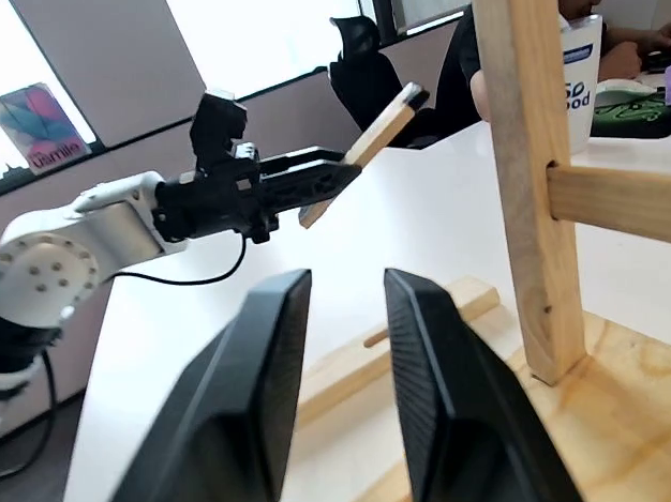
Q1. Depth of pixel 352,487 from the viewer? Give it in inches.
A1. 7.8 inches

Q2. Give me the depth of pixel 623,374. Give it in inches.
A2. 7.0 inches

Q3. Is pixel 511,381 at less than 1.2 inches from the camera? True or false?
A3. false

Q4. At what distance from the camera does pixel 666,476 appear? Give it in inches.
A4. 5.2 inches

Q5. Compute the depth of pixel 66,238 in camera coordinates. Give it in inches.
A5. 9.8 inches

Q6. how far is pixel 352,487 from pixel 666,476 in real life
Give it in inches.
A6. 6.3 inches

Q7. closer to camera: pixel 8,405 or pixel 558,349?
A7. pixel 558,349

